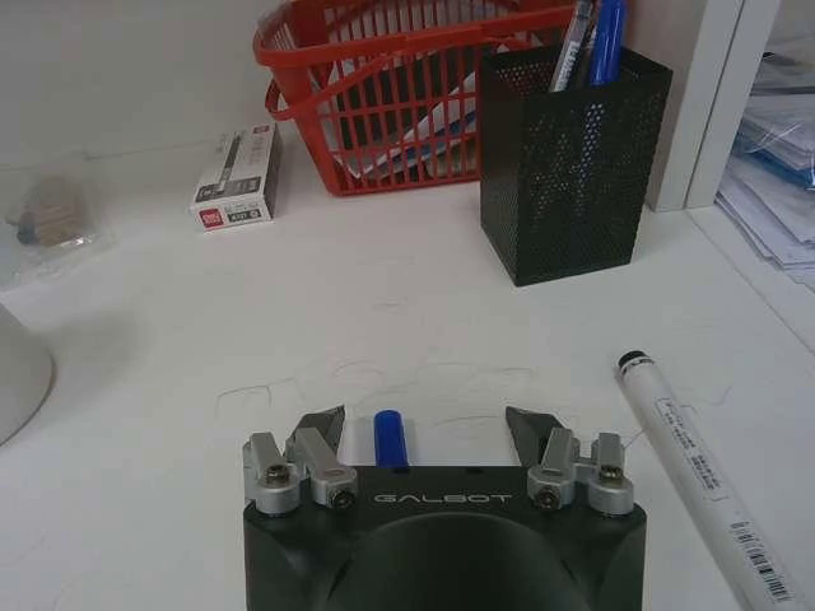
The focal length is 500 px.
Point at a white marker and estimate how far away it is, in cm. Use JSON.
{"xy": [704, 474], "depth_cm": 18.3}
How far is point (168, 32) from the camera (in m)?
0.454
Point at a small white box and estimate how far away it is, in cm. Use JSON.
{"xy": [238, 175], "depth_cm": 39.9}
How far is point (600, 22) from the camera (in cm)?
25.6
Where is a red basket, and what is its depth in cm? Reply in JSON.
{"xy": [382, 91], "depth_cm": 33.0}
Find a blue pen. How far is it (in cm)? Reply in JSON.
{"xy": [389, 437], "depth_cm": 21.1}
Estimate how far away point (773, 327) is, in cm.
24.7
